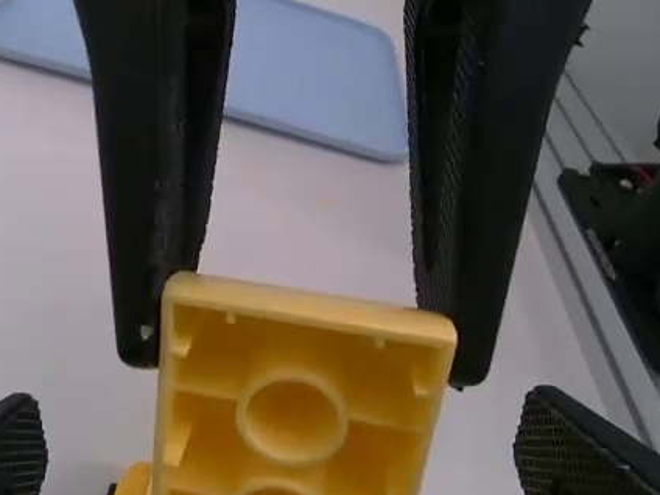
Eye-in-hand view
- What's the offset between my fingertips and the block at pixel column 293, row 424, per axis of my own frame in cm? Leave out the unit. Use signs: + is right and up and forward.
= (+0.1, +1.7, -1.6)
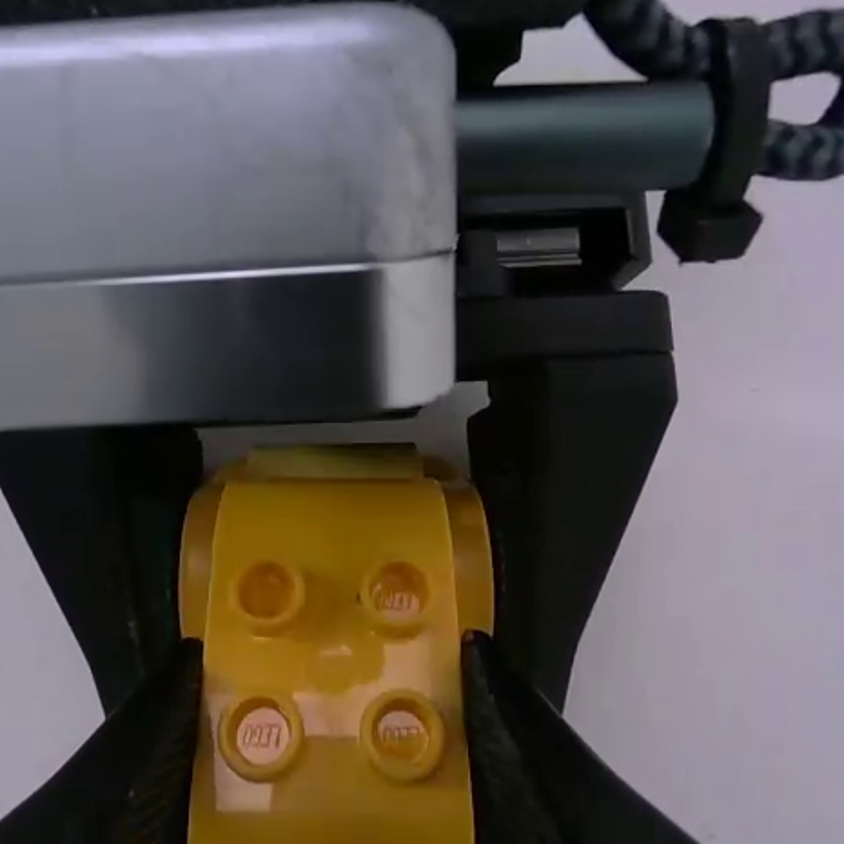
- What's the offset between my fingertips and the yellow blocks at pixel column 336, row 672, per axis of my own frame in cm? Leave out the unit. Count right and up and forward as positive.
= (+0.1, +0.9, -0.8)
